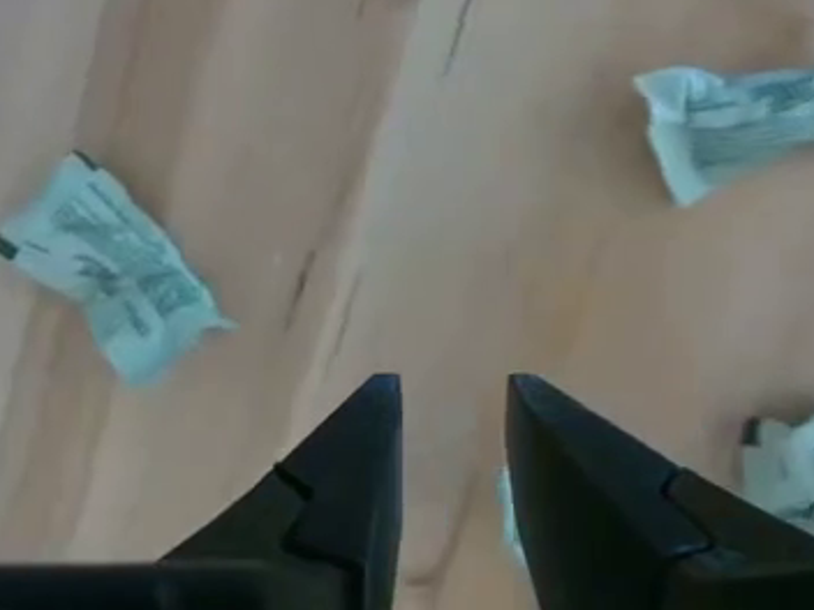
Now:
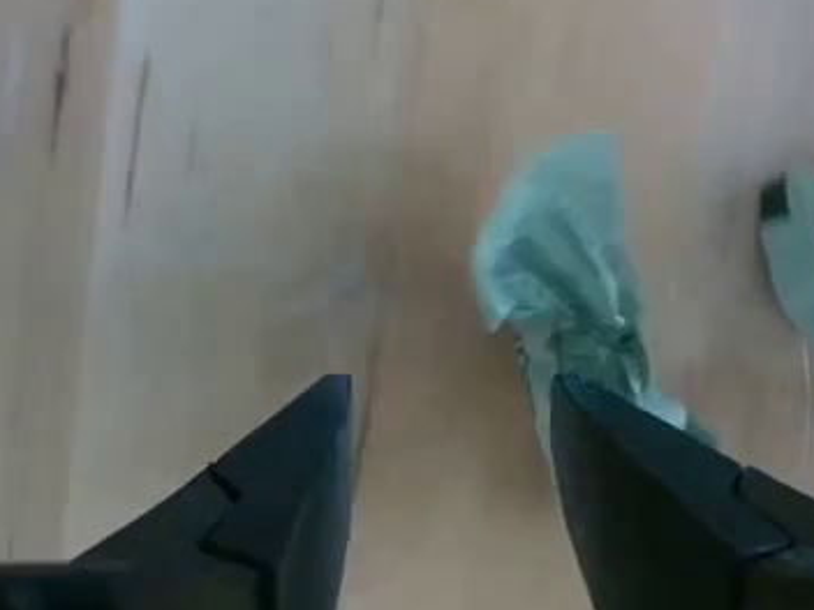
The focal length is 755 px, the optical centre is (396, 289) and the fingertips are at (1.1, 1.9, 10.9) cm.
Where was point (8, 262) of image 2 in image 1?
[252, 395]
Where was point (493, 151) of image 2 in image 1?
[566, 369]
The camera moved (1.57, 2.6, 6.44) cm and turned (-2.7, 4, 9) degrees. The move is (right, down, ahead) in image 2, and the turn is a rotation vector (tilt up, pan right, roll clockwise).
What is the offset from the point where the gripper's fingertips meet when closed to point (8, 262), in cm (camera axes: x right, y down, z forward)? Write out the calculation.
Match in image 1: (252, 395)
Lens distortion: small
Without the rotation = (252, 395) rotated by (2.7, -4, -9) degrees = (214, 386)
Disparity in x = 214 - 8 = 206 px
Pixels from centre = 214 - 396 = -182 px
Depth = (focal length * move right - pixels from centre * move ahead) / disparity = (755 * 1.57 - (-182) * 6.44) / 206 = (1185.35 - (-1172.08)) / 206 = 2357.43 / 206 = 11.4 cm
Right of the camera = (x - centre x) * depth / focal length = (8 - 396) * 11.4 / 755 = -5.9 cm
Down from the camera = (y - centre y) * depth / focal length = (262 - 289) * 11.4 / 755 = -0.4 cm
From the fingertips = (right, down, depth) - fingertips = (-5.9, -0.4, 11.4) - (1.1, 1.9, 10.9) = (-7.0, -2.3, 0.5) cm
Between the fingers? no
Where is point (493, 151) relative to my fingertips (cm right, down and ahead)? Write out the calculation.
Match in image 1: (566, 369)
Lens distortion: small
Without the rotation = (566, 369) rotated by (2.7, -4, -9) degrees = (519, 309)
Disparity in y = 309 - 151 = 158 px
Pixels from centre = 309 - 289 = 20 px
Depth = (focal length * move down - pixels from centre * move ahead) / disparity = (755 * 2.6 - 20 * 6.44) / 158 = (1963 - 128.8) / 158 = 1834.2 / 158 = 11.6 cm
Right of the camera = (x - centre x) * depth / focal length = (493 - 396) * 11.6 / 755 = 1.5 cm
Down from the camera = (y - centre y) * depth / focal length = (151 - 289) * 11.6 / 755 = -2.1 cm
From the fingertips = (right, down, depth) - fingertips = (1.5, -2.1, 11.6) - (1.1, 1.9, 10.9) = (0.4, -4.0, 0.7) cm
Between the fingers? no
